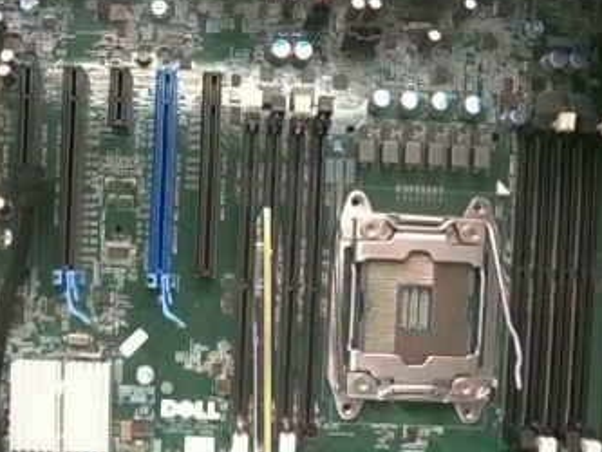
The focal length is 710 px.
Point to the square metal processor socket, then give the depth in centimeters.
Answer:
(416, 302), 32.8 centimeters

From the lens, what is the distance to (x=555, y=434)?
325 millimetres

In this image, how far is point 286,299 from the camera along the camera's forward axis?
32.1 centimetres

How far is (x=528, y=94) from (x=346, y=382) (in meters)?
0.15

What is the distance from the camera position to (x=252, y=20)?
1.088 ft

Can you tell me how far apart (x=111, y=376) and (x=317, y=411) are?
0.10 meters

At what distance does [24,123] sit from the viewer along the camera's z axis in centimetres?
30.8

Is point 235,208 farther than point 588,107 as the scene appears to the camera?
No

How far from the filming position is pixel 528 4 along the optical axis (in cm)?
34.9

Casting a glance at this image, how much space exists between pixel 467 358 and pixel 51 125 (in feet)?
0.70

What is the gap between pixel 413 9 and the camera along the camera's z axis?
1.120ft

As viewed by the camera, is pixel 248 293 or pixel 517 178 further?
pixel 517 178

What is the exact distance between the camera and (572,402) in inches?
13.12

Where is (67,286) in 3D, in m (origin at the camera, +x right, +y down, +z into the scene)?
(-0.100, 0.026, 0.296)

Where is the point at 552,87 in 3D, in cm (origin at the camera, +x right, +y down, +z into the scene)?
(11.3, -6.2, 34.7)

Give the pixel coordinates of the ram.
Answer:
[270,367]

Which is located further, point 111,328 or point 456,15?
point 456,15

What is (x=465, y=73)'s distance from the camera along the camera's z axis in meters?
0.34

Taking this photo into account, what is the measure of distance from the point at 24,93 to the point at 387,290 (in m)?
0.18
